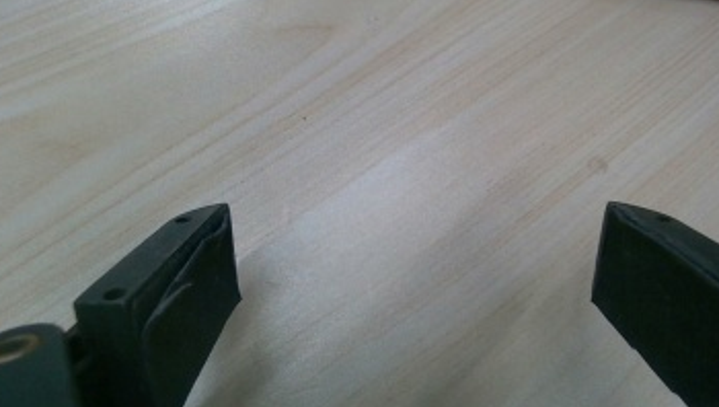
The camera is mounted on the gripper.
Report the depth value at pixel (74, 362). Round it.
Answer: Seen from the camera, pixel (74, 362) lies at a depth of 6 cm.
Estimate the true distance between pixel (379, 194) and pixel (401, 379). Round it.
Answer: Pixel (401, 379) lies at a distance from pixel (379, 194) of about 5 cm.
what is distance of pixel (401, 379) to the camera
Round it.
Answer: From where the picture was taken, pixel (401, 379) is about 11 cm away.
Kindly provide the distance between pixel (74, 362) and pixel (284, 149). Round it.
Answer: The segment joining pixel (74, 362) and pixel (284, 149) has a length of 8 cm.
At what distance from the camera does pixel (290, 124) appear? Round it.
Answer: The camera sees pixel (290, 124) at a depth of 13 cm.
